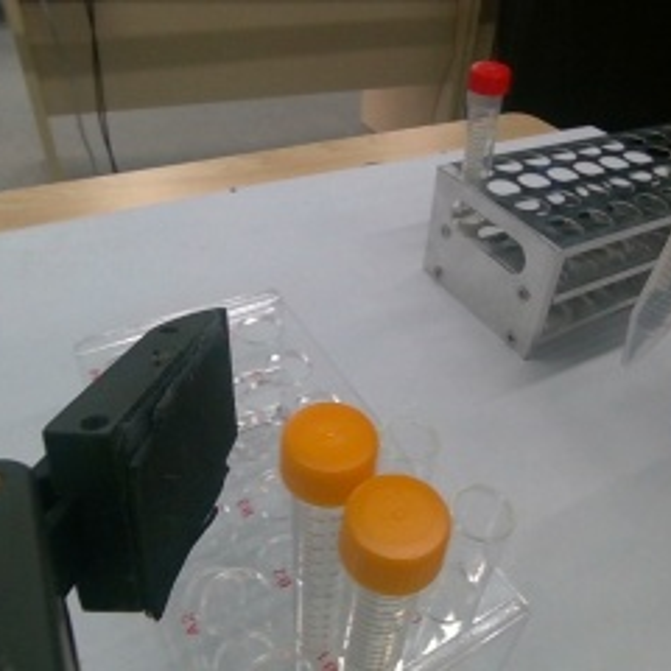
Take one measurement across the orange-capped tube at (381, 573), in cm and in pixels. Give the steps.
True size ≈ 1.7 cm
Opposite edges: (348, 573), (437, 573)
Size in the image = 437 - 348 = 89 px
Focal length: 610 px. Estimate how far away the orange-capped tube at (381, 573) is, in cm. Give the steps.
Distance = focal length · true size / size in the image = 610 · 1.7 / 89 = 11.7 cm
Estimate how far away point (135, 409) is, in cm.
6.9
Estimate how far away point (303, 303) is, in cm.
36.3
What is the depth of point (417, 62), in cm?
174.5
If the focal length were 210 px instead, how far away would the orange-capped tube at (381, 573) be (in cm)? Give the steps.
Distance = focal length · true size / size in the image = 210 · 1.7 / 89 = 4.0 cm
